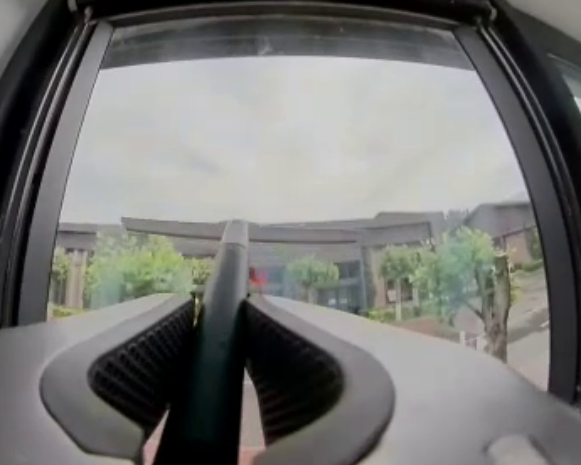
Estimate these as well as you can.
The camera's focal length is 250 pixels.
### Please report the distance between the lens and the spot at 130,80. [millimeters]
It's 320 millimeters away.

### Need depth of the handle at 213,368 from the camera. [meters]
It's 0.083 meters away.

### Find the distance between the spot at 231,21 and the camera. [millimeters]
It's 364 millimeters away.

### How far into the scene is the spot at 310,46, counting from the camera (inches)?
Depth: 15.2 inches.

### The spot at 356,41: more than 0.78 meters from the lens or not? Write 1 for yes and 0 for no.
0

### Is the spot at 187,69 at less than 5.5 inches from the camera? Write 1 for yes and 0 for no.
0

